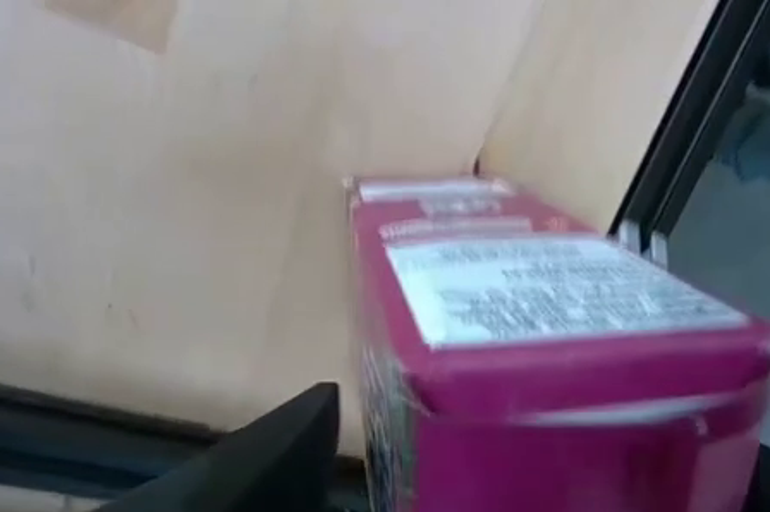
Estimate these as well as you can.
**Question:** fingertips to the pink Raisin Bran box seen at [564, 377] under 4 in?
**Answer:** yep

